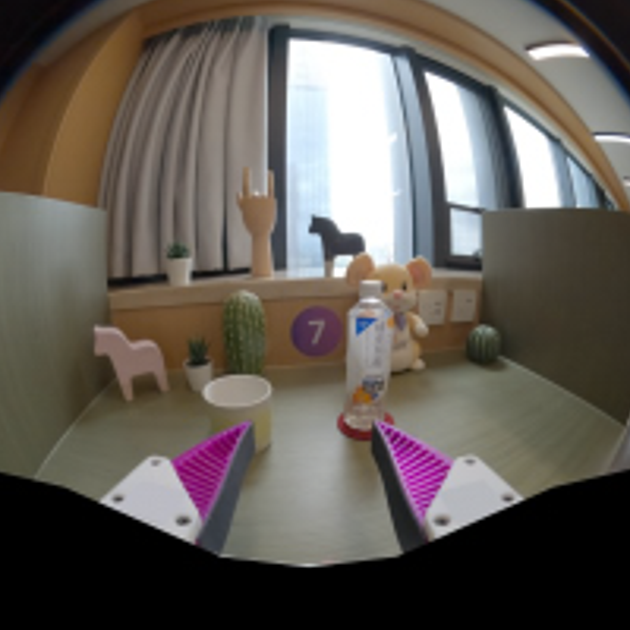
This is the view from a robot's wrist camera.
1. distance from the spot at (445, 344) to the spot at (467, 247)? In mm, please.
895
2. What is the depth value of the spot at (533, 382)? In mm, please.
459
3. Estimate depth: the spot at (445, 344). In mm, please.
706
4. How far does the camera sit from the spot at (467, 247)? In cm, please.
131.4
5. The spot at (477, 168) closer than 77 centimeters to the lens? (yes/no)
No
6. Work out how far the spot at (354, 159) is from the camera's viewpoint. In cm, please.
116.1
